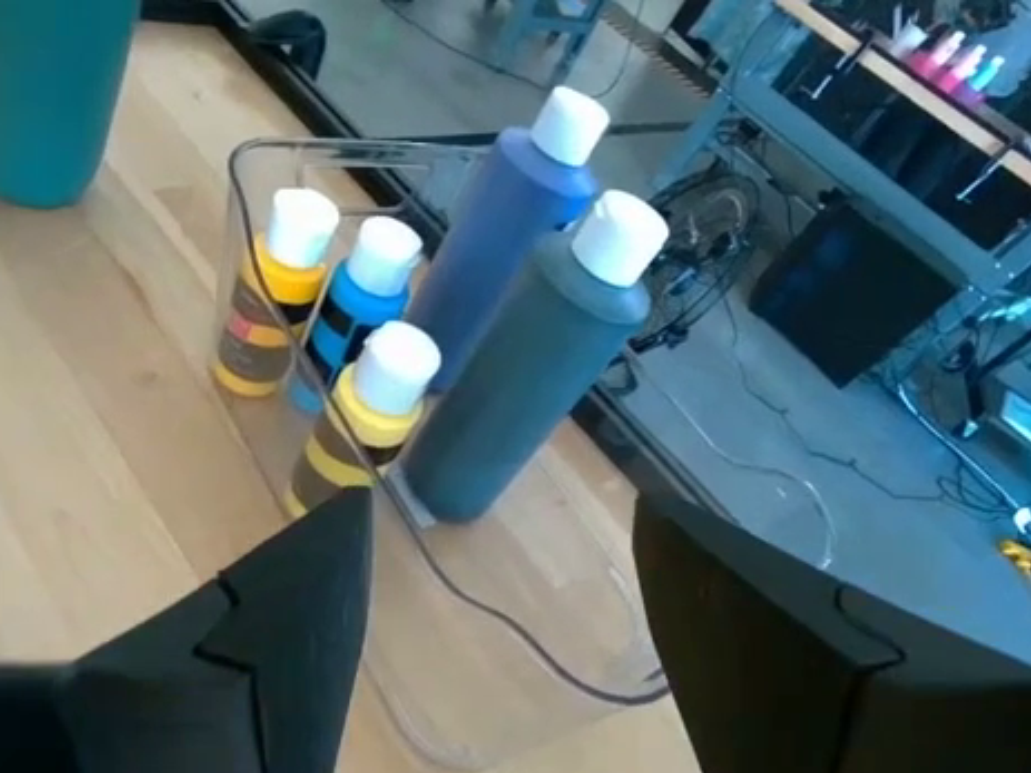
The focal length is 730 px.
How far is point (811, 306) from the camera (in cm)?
253.0
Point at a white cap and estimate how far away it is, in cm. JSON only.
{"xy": [622, 230], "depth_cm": 24.7}
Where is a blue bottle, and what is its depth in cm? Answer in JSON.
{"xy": [366, 299], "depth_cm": 30.2}
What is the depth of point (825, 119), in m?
2.582
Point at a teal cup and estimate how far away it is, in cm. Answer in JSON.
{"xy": [34, 52], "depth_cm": 30.4}
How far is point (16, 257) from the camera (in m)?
0.342
